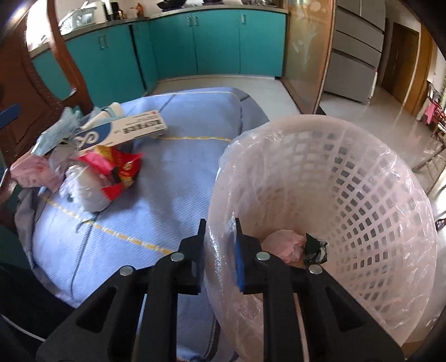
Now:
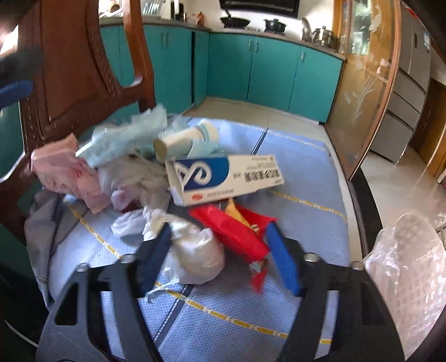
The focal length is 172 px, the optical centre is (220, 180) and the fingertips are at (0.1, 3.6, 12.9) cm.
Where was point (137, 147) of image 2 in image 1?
[64, 137]
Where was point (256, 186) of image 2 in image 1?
[135, 135]
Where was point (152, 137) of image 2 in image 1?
[67, 127]
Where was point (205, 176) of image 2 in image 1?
[94, 138]
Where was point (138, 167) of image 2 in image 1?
[66, 149]
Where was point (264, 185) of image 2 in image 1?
[143, 132]
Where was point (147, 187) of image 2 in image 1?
[73, 159]
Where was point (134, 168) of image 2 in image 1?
[63, 150]
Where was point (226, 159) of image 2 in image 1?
[110, 123]
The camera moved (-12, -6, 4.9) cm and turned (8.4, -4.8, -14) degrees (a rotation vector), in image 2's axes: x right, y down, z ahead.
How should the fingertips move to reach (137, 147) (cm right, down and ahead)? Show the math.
In image 1: (64, 137)
Lens distortion: too large to triangulate
Depth by eye ≈ 13.9 cm
Right of the camera ≈ -7.5 cm
Down from the camera ≈ -3.0 cm
Offset = (right, down, depth) − fingertips = (-7.5, -3.0, 13.9) − (0.1, 3.6, 12.9) = (-7.6, -6.6, 1.0) cm
Between the fingers? no
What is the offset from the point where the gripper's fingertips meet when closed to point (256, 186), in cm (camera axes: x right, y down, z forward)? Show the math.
In image 1: (135, 135)
Lens distortion: too large to triangulate
Depth by eye ≈ 17.2 cm
Right of the camera = (x − centre x) × depth / focal length = (256 − 220) × 17.2 / 172 = 3.6 cm
Down from the camera = (y − centre y) × depth / focal length = (186 − 180) × 17.2 / 172 = 0.6 cm
Offset = (right, down, depth) − fingertips = (3.6, 0.6, 17.2) − (0.1, 3.6, 12.9) = (3.5, -3.0, 4.3) cm
Between the fingers? no
